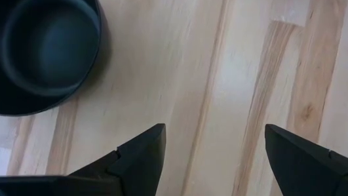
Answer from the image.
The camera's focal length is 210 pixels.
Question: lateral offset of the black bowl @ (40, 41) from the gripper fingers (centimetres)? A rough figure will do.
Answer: left by 21 centimetres

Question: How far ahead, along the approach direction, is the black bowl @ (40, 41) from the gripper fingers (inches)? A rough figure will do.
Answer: 7 inches

